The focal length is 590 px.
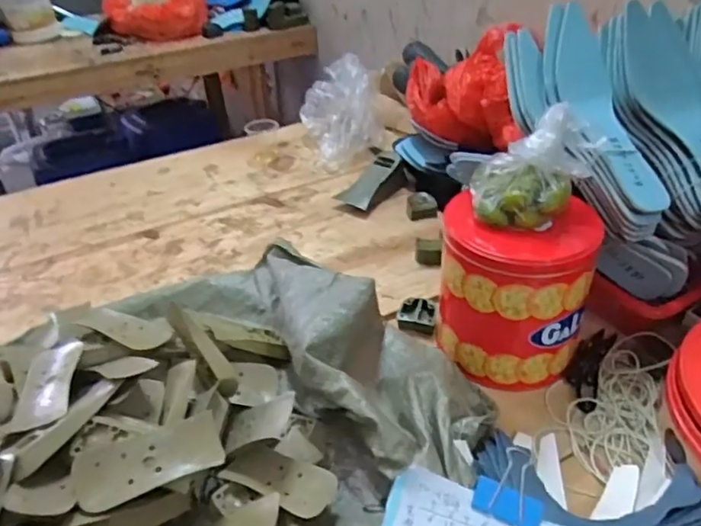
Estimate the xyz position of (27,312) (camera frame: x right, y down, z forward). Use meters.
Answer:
(-0.418, 0.065, 0.758)

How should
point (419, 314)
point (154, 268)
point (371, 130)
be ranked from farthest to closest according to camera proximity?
point (371, 130) > point (154, 268) > point (419, 314)

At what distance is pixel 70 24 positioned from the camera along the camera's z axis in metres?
1.95

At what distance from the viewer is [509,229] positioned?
556mm

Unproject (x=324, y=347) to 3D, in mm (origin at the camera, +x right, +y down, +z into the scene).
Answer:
(-24, 78, 540)

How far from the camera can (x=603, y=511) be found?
48.7 centimetres

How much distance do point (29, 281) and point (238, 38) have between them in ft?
4.13

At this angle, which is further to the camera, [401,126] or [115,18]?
[115,18]

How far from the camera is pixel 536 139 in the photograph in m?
0.55

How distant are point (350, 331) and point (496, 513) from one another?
0.658 ft

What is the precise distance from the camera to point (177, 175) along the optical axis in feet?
3.50

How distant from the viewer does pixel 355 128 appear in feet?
3.45

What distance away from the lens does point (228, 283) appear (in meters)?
0.73

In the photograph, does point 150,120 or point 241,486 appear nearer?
point 241,486

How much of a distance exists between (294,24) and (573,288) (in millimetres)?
1649

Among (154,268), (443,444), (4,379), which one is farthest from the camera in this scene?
(154,268)

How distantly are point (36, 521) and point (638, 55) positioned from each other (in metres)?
0.69

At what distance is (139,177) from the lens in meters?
1.08

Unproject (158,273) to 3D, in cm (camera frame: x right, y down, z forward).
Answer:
(-27.0, 1.4, 82.5)

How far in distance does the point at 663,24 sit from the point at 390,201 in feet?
1.44

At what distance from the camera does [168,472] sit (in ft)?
1.49

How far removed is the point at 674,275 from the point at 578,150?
0.552 ft

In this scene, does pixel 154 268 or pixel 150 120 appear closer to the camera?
pixel 154 268
